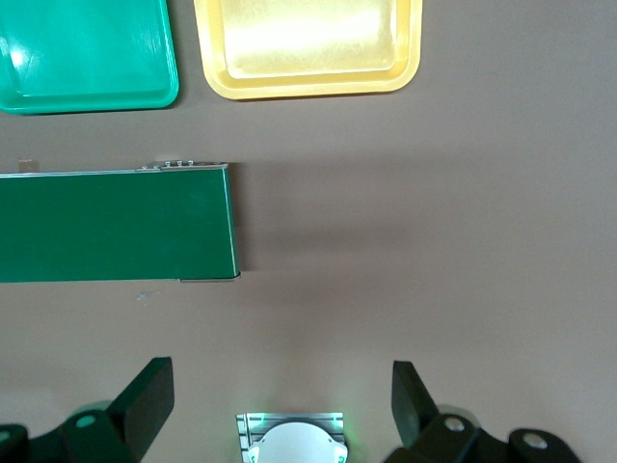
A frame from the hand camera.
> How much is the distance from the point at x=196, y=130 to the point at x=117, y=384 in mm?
Best guess: 490 mm.
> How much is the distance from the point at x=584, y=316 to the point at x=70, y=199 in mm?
Best guess: 782 mm.
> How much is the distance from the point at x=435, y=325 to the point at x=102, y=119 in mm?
Best guess: 588 mm.
